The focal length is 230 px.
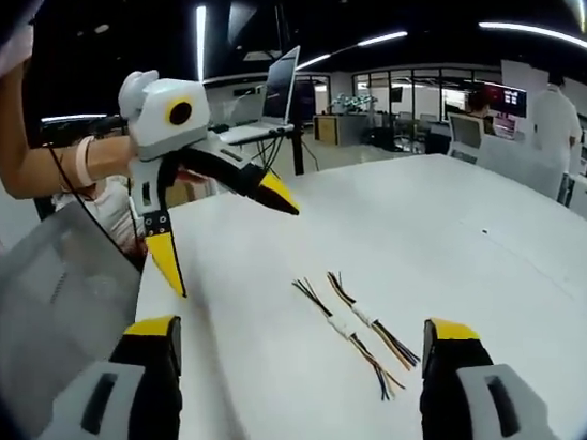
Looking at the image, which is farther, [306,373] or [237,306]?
[237,306]

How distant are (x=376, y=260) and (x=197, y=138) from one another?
0.914ft

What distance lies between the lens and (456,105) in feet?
11.84

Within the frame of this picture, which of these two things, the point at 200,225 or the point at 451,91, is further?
the point at 451,91

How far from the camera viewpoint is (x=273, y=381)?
16.6 centimetres

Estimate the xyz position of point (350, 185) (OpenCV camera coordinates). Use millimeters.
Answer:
(151, -91, 575)

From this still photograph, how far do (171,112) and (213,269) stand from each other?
0.23m

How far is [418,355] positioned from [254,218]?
1.234 feet

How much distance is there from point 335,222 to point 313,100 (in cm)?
618.8

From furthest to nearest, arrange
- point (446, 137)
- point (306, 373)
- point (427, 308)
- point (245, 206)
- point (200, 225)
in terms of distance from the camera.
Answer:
1. point (446, 137)
2. point (245, 206)
3. point (200, 225)
4. point (427, 308)
5. point (306, 373)

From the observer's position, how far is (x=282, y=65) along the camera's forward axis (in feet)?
2.08

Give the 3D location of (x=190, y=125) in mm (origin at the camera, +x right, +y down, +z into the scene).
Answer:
(-96, -88, 180)

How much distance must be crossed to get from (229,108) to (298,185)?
5866 mm

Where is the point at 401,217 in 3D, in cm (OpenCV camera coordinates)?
(21.0, -0.4, 40.4)

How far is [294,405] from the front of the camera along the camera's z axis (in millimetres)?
144

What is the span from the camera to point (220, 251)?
0.36 metres

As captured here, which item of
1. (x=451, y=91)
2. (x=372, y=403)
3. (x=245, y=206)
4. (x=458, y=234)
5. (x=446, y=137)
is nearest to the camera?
(x=372, y=403)

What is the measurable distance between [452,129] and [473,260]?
2.18 metres

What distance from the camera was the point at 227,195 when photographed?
1.934 feet

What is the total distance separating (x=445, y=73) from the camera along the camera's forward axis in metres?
3.53

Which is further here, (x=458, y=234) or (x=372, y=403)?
(x=458, y=234)

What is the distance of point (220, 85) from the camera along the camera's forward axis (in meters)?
5.05

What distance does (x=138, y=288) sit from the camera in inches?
11.15
